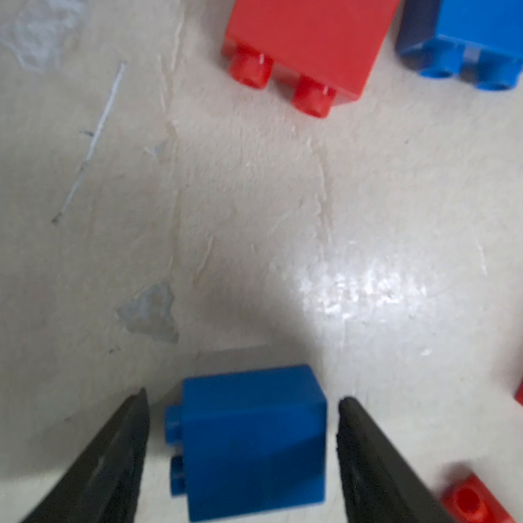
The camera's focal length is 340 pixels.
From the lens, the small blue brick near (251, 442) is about 0.090 m away.
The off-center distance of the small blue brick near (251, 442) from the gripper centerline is 0.003 m right.
